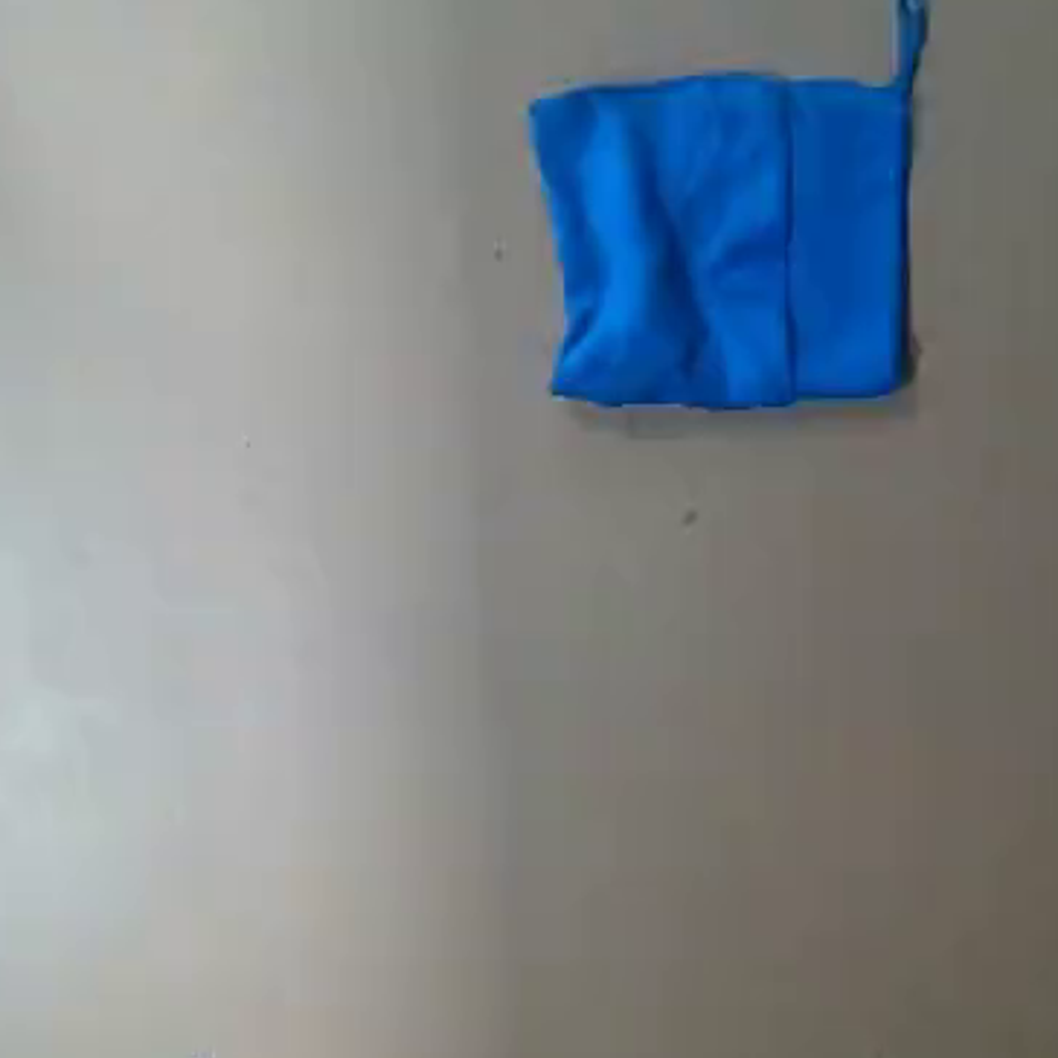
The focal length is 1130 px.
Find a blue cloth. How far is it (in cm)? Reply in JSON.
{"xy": [731, 207], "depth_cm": 52.8}
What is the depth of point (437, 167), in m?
0.533
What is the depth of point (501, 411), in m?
0.561
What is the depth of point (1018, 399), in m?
0.554
